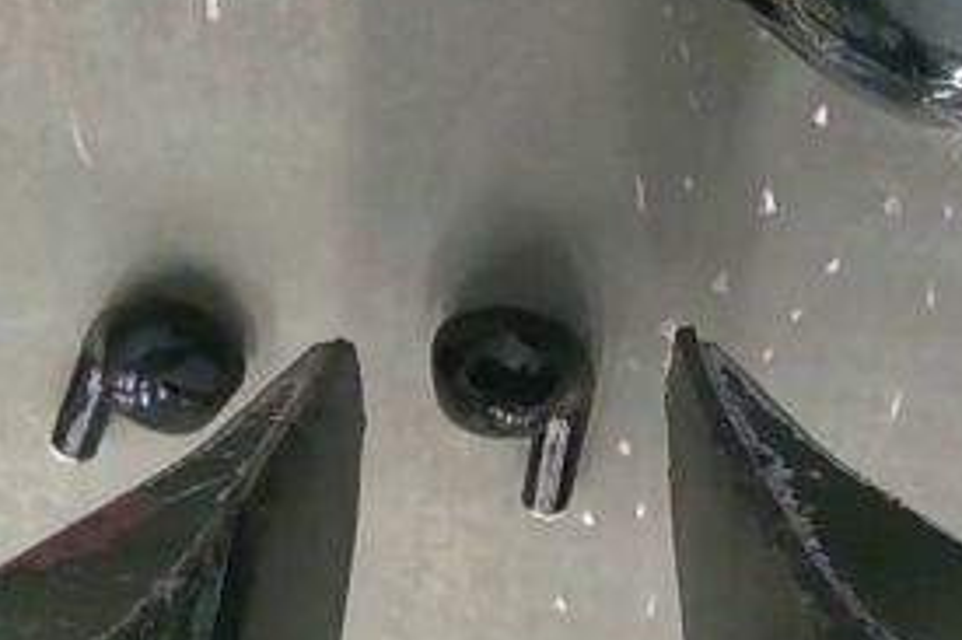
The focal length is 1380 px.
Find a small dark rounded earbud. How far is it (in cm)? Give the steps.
Pixel: (515, 375)
Edges: (446, 412), (585, 412)
Span in the image = 585 − 446 = 139 px
Physical span ≈ 1.6 cm
Distance = focal length × physical span ÷ span in the image = 1380 × 1.6 ÷ 139 = 15.9 cm
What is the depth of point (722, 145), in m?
0.150
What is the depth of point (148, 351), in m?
0.157
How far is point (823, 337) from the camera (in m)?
0.160
